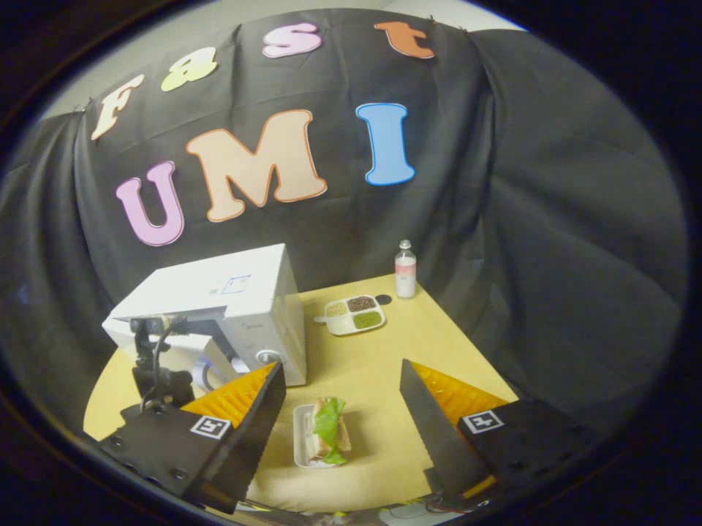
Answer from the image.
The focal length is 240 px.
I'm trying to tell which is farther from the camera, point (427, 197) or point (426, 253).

That would be point (426, 253).

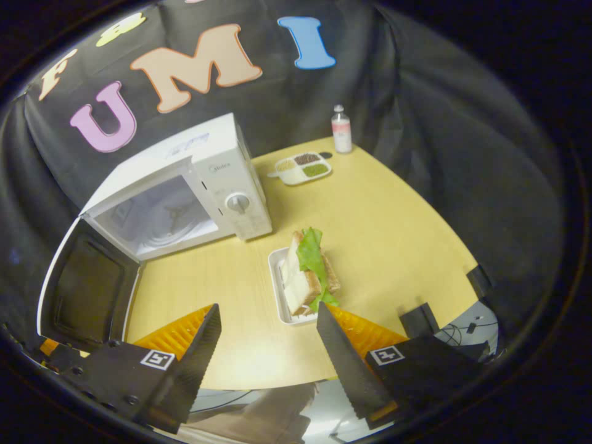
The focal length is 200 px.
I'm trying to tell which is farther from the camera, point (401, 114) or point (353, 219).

That would be point (401, 114).

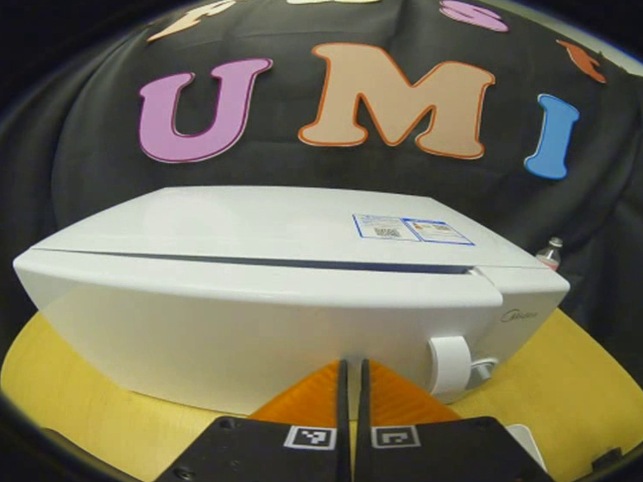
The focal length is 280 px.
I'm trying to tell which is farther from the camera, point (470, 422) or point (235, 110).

That would be point (235, 110).

